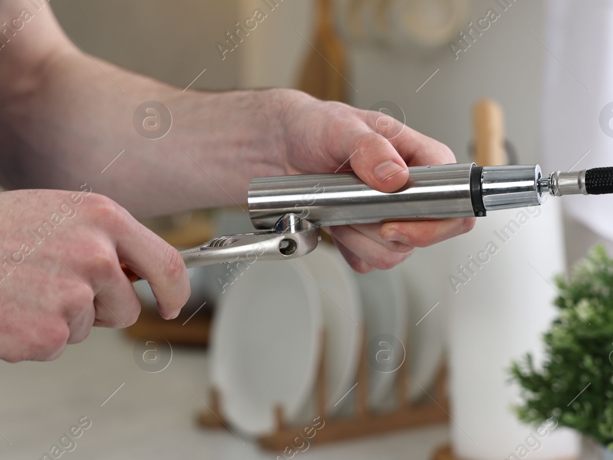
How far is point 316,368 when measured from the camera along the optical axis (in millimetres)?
1134

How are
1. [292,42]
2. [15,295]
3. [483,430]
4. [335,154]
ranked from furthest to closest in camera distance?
[292,42] → [483,430] → [335,154] → [15,295]

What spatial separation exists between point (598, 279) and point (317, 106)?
0.34 m

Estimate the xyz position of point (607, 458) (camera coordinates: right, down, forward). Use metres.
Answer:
(0.25, 0.19, 0.71)

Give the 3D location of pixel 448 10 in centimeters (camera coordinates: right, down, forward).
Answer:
(24, -37, 143)

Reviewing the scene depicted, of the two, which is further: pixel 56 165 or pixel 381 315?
pixel 381 315

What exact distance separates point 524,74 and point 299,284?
0.48 m

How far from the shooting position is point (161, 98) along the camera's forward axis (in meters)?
0.60

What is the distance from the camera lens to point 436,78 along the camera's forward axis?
1496 millimetres

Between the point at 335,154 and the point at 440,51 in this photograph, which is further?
the point at 440,51

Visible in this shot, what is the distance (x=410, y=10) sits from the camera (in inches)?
58.6

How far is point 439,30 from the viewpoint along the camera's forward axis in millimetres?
1452

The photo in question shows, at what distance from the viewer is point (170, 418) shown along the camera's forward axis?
1.26 m

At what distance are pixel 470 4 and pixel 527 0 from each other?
143 millimetres

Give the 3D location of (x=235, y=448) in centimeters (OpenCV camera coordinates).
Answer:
(-10, 30, 116)

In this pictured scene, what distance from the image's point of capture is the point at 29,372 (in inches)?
59.4

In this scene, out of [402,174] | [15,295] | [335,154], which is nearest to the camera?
[15,295]

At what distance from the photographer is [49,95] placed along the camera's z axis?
618 millimetres

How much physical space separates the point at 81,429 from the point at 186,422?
0.50ft

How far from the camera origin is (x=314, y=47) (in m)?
1.72

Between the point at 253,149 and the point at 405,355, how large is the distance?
694 mm

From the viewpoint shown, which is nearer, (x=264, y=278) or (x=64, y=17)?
(x=264, y=278)

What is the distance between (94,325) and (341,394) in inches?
31.1
